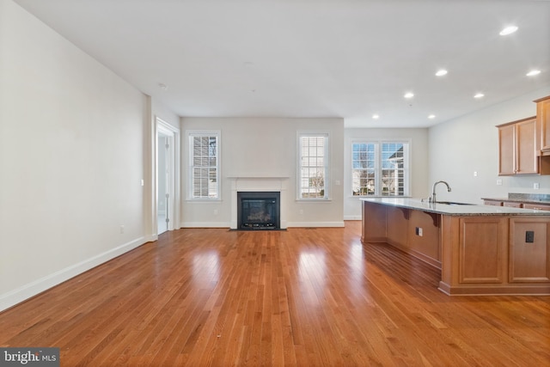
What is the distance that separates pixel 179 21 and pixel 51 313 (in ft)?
9.99

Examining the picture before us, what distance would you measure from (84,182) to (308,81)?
360 cm

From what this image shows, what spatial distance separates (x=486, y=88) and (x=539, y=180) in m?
1.99

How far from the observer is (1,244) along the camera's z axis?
2236 mm

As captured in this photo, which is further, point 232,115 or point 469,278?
point 232,115

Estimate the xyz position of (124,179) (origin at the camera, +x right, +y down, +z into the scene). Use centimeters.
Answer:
(-252, -7, 414)

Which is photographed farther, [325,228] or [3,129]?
[325,228]

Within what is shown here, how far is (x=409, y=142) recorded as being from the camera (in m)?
7.83

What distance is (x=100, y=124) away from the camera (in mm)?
3594

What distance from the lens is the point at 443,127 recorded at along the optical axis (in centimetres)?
710

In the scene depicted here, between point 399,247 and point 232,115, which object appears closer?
point 399,247

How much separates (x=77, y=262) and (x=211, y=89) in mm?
3313

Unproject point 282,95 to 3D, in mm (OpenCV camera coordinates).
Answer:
(142, -1708, 4816)

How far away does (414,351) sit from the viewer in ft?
5.52

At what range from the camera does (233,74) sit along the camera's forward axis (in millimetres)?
3842

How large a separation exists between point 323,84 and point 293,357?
393 cm

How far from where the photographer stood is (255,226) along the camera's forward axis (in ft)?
20.9

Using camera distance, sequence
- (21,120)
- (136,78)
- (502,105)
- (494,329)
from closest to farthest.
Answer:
(494,329) → (21,120) → (136,78) → (502,105)

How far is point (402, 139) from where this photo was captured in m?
7.84

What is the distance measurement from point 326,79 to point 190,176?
4229 millimetres

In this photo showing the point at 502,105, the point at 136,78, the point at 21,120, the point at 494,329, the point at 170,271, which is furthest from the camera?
the point at 502,105

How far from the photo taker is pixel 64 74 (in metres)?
2.96

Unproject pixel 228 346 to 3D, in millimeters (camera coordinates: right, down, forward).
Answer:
(-329, 1149, 1739)
